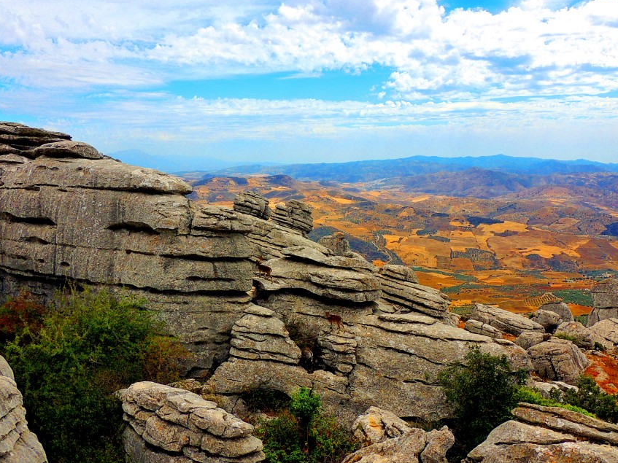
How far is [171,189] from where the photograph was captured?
82.3 feet

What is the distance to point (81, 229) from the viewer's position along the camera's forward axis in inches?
986

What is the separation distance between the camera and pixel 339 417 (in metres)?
22.4

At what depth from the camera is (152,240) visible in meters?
24.5

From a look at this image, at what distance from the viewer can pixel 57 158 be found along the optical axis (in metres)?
27.9

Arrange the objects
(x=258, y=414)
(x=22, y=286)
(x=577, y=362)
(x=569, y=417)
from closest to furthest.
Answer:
1. (x=569, y=417)
2. (x=258, y=414)
3. (x=22, y=286)
4. (x=577, y=362)

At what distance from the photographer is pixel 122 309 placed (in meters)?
22.3

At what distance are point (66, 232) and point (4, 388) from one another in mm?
13361

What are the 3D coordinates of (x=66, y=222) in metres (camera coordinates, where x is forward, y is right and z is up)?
(25.40, -15.26, 0.52)

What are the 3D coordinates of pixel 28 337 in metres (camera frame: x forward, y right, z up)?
(23.31, -16.25, -6.18)

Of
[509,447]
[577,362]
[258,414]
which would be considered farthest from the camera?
[577,362]

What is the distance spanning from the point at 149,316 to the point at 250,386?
6979mm

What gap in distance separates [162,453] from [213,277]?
11257mm

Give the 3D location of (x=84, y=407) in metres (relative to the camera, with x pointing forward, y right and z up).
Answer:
(16.80, -9.39, -7.39)

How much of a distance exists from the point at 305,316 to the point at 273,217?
70.1 feet

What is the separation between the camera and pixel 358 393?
899 inches

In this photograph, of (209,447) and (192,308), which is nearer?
(209,447)

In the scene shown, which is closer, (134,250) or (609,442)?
(609,442)

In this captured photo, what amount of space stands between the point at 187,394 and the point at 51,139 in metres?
27.3

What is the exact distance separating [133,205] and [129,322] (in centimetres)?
710

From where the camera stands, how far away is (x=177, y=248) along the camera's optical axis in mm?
24323

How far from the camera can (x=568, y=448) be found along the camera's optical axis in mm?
11943

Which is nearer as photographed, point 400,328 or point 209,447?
point 209,447
